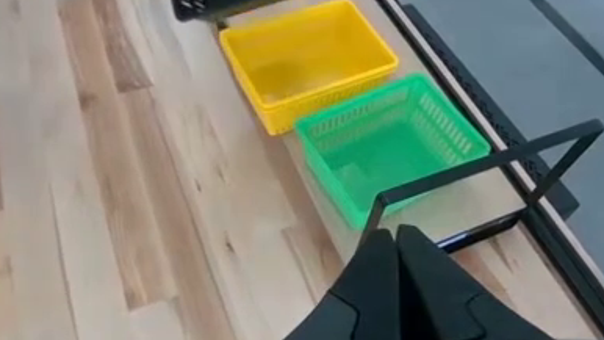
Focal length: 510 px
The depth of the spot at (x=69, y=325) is 45.8 centimetres.
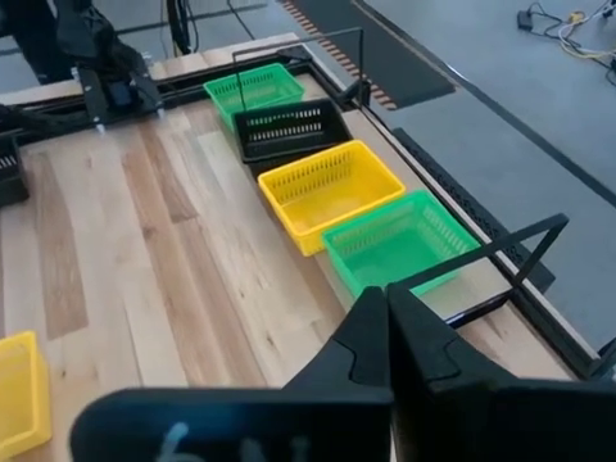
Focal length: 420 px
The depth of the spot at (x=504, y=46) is 270.5 centimetres.
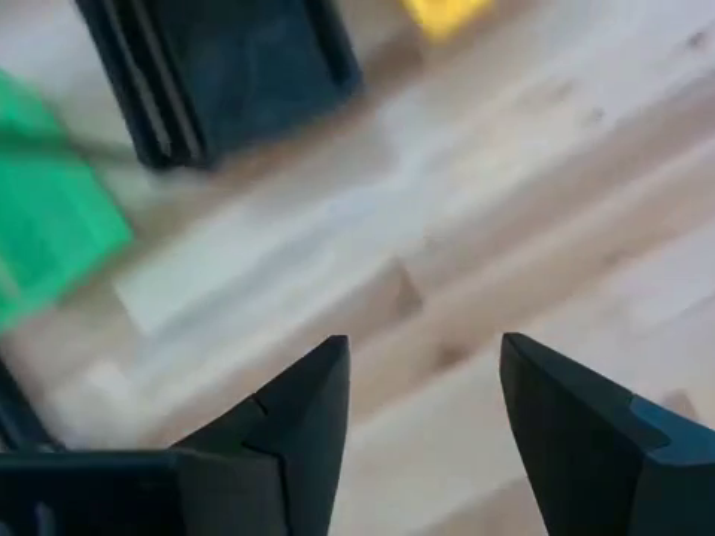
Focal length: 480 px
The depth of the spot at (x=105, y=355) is 35.8 centimetres.
